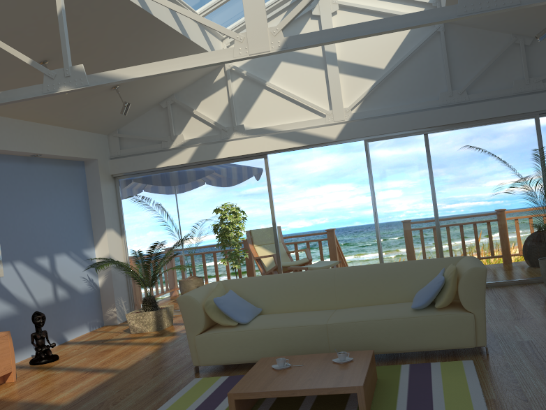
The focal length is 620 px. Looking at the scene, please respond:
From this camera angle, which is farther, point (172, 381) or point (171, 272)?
point (171, 272)

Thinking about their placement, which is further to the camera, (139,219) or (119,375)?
(139,219)

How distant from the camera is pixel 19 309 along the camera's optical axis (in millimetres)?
6603

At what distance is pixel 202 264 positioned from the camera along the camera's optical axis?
8.35m

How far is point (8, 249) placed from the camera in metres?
6.55

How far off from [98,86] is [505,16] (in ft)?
15.2

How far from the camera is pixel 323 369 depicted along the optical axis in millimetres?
3884

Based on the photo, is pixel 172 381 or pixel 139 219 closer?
pixel 172 381

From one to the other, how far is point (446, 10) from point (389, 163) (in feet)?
13.4

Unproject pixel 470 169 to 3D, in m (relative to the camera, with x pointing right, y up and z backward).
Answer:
(2.39, 0.43, -7.46)

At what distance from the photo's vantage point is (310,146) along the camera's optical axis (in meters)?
7.88

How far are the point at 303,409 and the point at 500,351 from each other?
169 cm

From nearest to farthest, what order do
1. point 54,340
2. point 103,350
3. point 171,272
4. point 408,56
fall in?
1. point 103,350
2. point 54,340
3. point 408,56
4. point 171,272

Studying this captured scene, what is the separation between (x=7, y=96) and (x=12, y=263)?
275cm

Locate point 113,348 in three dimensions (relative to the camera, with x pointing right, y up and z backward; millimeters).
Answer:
(-1684, -1518, -6557)

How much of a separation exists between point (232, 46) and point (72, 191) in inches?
110

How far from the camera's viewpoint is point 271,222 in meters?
8.11

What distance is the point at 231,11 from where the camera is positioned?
756 cm

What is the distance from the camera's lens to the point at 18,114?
6.54 meters

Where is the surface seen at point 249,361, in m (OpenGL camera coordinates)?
(-0.18, -1.23, -4.88)

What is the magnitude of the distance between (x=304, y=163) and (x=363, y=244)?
90.9 inches

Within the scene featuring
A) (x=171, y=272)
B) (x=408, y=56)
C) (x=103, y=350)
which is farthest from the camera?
(x=171, y=272)

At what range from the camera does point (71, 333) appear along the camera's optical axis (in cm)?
748
